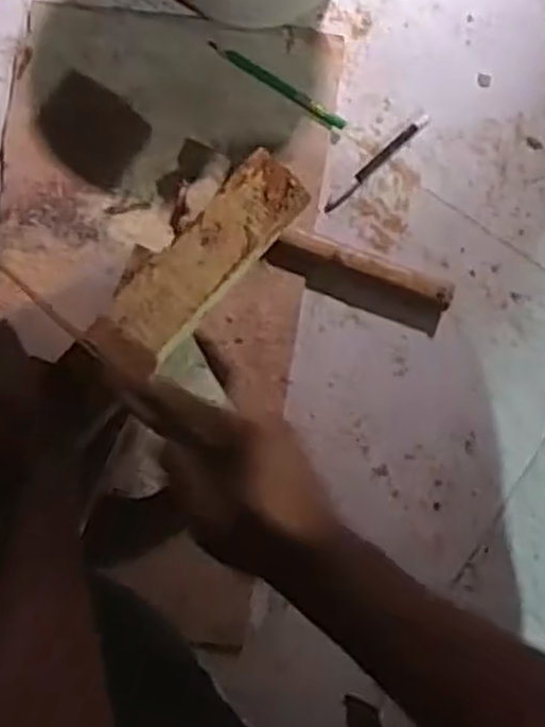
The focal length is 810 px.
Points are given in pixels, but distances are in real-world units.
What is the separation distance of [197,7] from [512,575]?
0.639 meters

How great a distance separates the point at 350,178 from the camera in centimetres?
81.3

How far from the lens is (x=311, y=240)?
2.521 ft

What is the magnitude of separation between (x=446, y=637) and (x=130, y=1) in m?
0.694

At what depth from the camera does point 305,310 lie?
79.7 centimetres

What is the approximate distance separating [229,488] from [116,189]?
0.411m

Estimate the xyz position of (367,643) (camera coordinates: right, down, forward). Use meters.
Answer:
(0.053, 0.155, 0.486)

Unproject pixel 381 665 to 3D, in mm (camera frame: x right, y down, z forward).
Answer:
(61, 166, 483)

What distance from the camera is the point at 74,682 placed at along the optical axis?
0.480 meters

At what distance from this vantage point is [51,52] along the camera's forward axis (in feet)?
2.659

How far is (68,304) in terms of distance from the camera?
2.239 ft

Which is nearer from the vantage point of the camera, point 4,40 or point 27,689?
point 27,689

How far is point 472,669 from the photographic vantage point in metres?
0.451

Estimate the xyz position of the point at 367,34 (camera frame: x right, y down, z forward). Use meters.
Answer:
(0.102, -0.355, 0.832)

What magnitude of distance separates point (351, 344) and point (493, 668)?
1.298 feet

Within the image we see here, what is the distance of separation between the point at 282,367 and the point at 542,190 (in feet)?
1.063

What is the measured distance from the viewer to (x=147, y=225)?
31.40 inches

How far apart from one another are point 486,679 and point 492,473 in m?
0.366

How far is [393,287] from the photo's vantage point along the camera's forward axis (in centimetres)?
78.8
